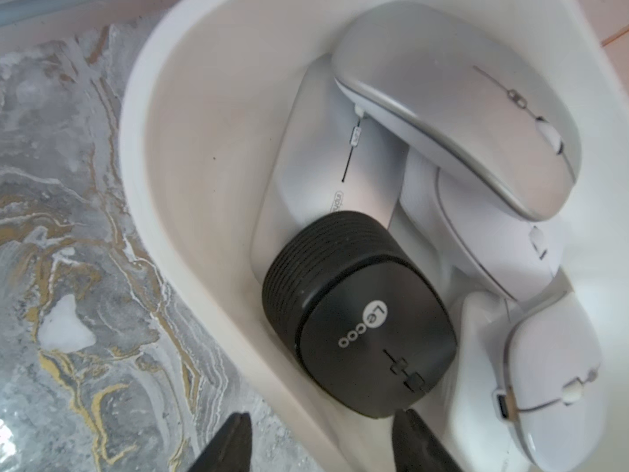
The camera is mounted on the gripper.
### For my depth test, please say which of point (301,310) and point (115,355) is the farther object.
Point (115,355).

### Find the distance between point (45,23) and the camera. In centimetres, please.
13.0 centimeters.

### Tell me: point (154,160) or point (22,272), which is nearer the camera?
Point (154,160).

### What depth does the camera see point (375,172) at? In centimetres, please.
13.4 centimeters.

### Estimate the camera's range to point (585,249). In centimetres, please.
14.7 centimeters.

### How much is the distance from point (22,272) to point (585,249)? In centimetres, please.
25.5 centimeters.

